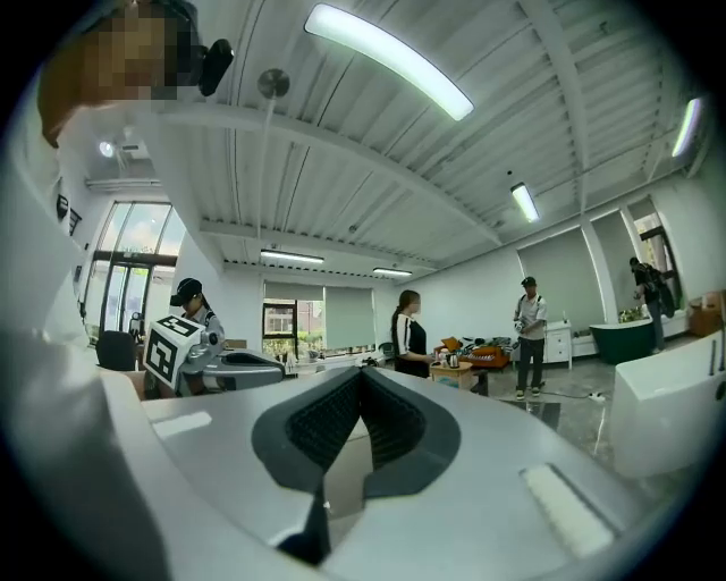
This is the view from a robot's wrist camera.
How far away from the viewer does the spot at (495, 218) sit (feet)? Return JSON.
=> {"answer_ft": 8.6}
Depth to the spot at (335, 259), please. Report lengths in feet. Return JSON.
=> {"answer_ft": 14.0}
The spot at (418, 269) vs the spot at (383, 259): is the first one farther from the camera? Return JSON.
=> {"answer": true}
